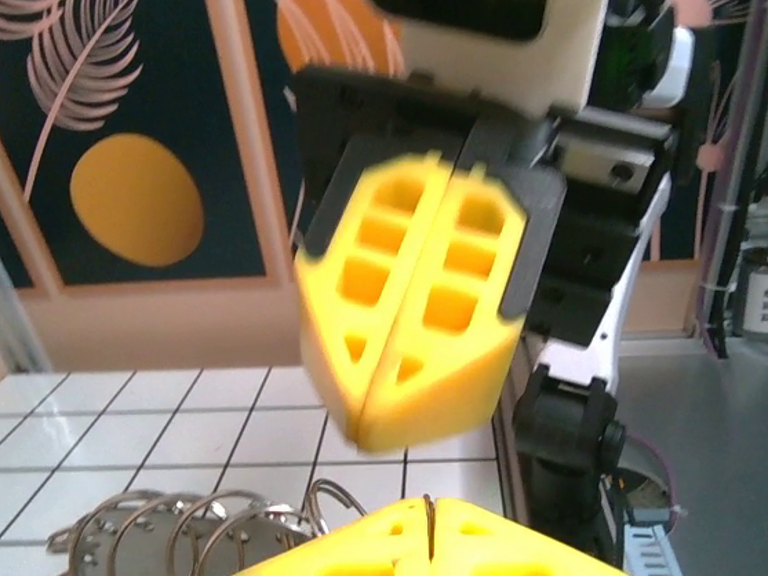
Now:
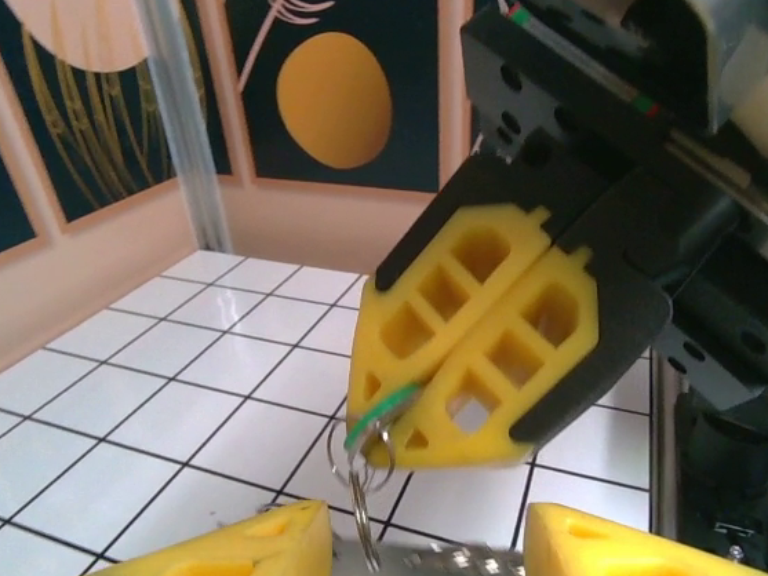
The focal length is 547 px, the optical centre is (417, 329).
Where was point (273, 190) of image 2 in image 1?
[87, 298]
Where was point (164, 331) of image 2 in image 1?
out of view
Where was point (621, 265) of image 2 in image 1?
moved
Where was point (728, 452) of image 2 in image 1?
[562, 487]
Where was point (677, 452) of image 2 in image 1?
[524, 491]
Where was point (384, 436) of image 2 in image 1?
moved
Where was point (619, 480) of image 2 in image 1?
hidden
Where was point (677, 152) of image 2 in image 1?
moved
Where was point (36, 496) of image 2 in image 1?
out of view
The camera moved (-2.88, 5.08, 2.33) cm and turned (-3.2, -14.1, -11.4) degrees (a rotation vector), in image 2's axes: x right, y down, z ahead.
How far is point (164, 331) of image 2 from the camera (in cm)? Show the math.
Match in image 1: out of view, so can't triangulate
Depth ≈ 68.6 cm
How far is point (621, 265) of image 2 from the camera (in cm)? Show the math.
Match in image 1: it moved, so can't triangulate
Depth ≈ 10.1 cm
